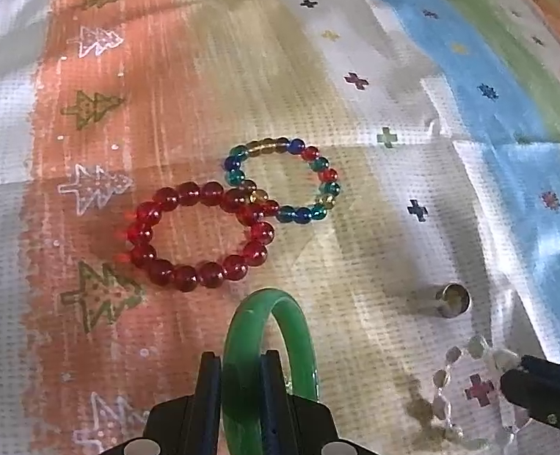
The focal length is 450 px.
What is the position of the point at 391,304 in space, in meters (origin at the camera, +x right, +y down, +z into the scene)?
(0.063, 0.042, 0.245)

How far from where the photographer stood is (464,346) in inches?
9.43

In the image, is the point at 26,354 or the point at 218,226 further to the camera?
the point at 218,226

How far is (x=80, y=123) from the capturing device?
0.265m

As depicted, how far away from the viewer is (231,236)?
0.245 m

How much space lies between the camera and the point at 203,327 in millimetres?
216

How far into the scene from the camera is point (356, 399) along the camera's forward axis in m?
0.211

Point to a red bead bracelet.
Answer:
[158, 207]

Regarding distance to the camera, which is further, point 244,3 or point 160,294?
point 244,3

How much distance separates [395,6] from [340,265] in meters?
0.313

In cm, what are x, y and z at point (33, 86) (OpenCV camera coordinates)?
(-17.0, -10.3, 27.2)

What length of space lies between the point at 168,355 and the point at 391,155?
0.639ft

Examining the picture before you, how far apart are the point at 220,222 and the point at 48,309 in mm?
104

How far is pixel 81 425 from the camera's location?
0.175 metres

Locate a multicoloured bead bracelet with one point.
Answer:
(330, 177)

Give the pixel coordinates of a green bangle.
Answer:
(290, 332)

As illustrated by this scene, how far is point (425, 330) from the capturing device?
0.788ft

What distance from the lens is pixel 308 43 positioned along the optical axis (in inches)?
13.71

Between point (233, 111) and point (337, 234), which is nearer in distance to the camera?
point (337, 234)

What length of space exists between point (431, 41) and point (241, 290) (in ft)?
1.041
